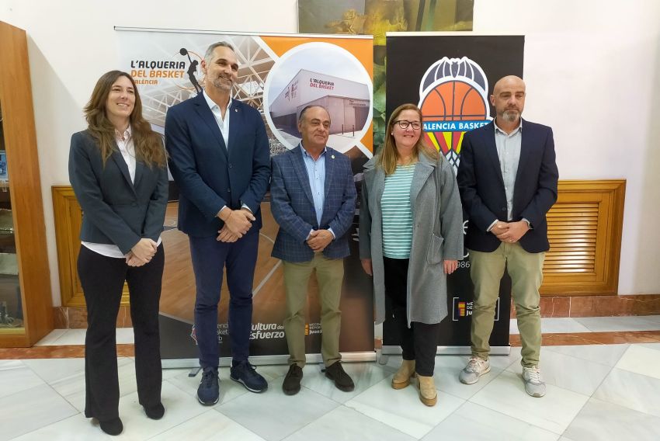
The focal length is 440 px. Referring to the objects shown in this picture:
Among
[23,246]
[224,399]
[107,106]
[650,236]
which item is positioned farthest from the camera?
[650,236]

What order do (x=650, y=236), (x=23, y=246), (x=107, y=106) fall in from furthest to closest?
(x=650, y=236)
(x=23, y=246)
(x=107, y=106)

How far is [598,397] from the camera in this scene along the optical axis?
2.62 metres

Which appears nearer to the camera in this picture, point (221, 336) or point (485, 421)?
point (485, 421)

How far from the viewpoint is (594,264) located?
392 centimetres

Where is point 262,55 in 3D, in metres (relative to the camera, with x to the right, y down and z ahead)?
(-0.44, -1.08, 2.87)

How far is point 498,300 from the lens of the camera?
3139mm

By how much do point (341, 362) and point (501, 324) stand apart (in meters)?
1.19

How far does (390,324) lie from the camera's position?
3.18m

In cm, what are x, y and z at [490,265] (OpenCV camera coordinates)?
(99, 28, 270)

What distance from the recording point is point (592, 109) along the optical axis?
3.73m

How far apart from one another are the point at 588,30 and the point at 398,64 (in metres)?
1.90

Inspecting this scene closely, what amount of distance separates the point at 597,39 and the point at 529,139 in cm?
185

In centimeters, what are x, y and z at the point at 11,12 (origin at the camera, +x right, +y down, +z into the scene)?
(-244, -159, 336)

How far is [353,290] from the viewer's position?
122 inches

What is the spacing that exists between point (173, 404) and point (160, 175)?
1.33m

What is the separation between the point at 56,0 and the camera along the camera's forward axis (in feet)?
11.1

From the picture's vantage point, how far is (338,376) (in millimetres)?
2766

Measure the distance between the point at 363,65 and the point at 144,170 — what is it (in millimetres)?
1562

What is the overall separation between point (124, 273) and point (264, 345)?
1205mm

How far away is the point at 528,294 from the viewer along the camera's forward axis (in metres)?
2.68

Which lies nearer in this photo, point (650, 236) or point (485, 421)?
point (485, 421)

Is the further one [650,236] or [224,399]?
[650,236]
